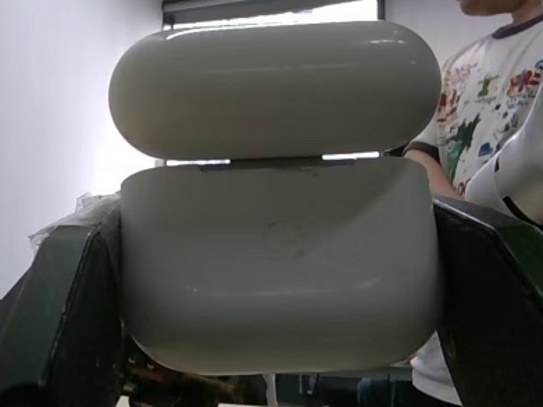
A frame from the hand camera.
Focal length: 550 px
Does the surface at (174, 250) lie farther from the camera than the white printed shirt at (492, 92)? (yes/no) No
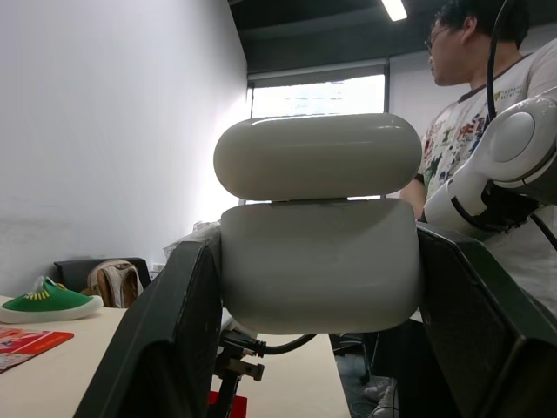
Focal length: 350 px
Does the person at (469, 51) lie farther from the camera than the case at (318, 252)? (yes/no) Yes
